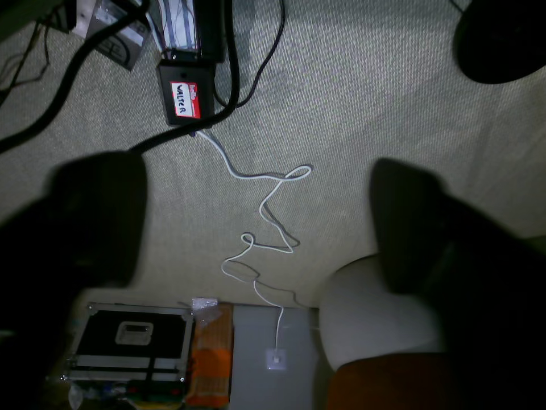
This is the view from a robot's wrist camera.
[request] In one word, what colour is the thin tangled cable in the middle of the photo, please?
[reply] White
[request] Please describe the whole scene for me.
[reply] A thin, tangled cable runs across a pale textured surface from a small box with a name sticker to a small square piece near the bottom. Dark gripper jaws frame the left and right sides, and thick cables cross the upper left. A hard case with metallic edges sits at the lower left, and a pale rounded object is at the lower right.
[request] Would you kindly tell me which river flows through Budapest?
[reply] The Danube flows through Budapest.
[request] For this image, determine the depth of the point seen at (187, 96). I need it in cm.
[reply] 62.0 cm
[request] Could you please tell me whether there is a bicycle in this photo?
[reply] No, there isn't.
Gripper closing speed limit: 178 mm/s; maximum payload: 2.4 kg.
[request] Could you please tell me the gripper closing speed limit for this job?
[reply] 178 mm/s
